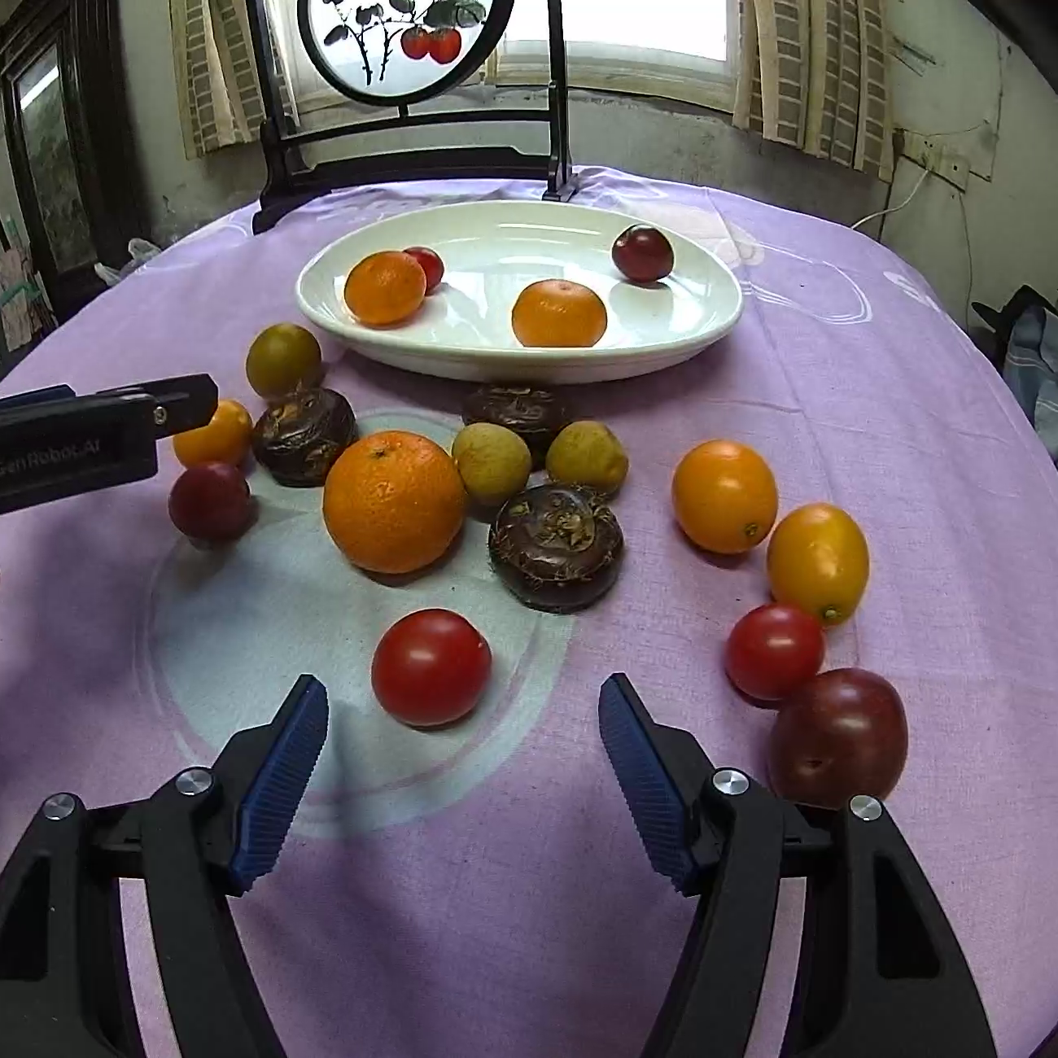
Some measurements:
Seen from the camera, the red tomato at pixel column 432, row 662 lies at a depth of 0.12 m.
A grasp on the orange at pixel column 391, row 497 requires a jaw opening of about 0.04 m.
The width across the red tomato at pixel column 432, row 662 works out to 0.03 m.
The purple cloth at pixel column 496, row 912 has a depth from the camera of 0.10 m.
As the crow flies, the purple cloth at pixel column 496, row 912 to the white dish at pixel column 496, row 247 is 0.38 m.
